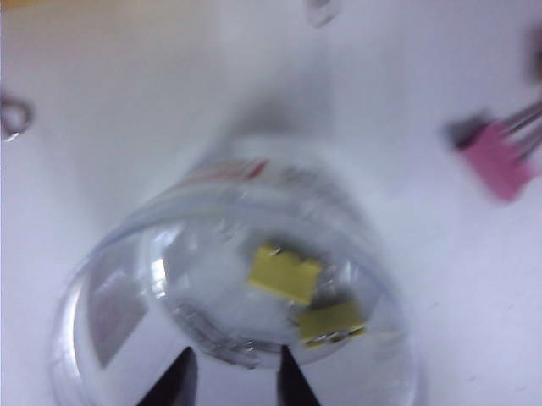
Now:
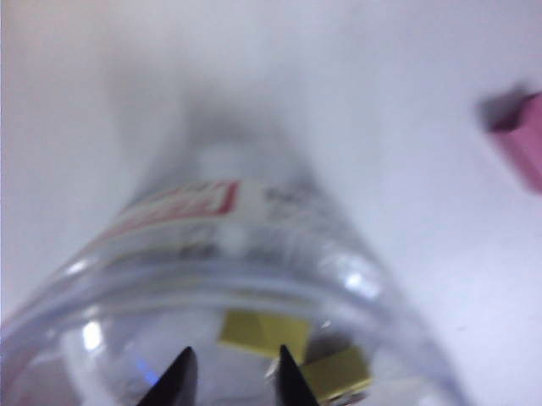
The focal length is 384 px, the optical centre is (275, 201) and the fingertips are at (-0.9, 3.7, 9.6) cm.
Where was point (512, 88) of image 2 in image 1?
[471, 117]
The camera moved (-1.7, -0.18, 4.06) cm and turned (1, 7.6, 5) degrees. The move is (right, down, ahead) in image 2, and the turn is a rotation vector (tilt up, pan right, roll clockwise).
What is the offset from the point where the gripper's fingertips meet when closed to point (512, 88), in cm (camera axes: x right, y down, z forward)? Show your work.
Same point in image 1: (471, 117)
Lens distortion: small
With the camera's turn undone = (471, 117) rotated by (-1, -7.6, -5) degrees = (403, 115)
Shift in x = 403 - 512 = -109 px
Pixels from centre = 403 - 275 = 128 px
Depth = (focal length * move right - pixels from centre * move ahead) / shift = (384 * (-1.7) - 128 * 4.06) / (-109) = (-652.8 - 519.68) / (-109) = -1172.48 / (-109) = 10.8 cm
Right of the camera = (x - centre x) * depth / focal length = (512 - 275) * 10.8 / 384 = 6.7 cm
Down from the camera = (y - centre y) * depth / focal length = (88 - 201) * 10.8 / 384 = -3.2 cm
Offset = (right, down, depth) - fingertips = (6.7, -3.2, 10.8) - (-0.9, 3.7, 9.6) = (7.6, -6.9, 1.2) cm
Between the fingers? no
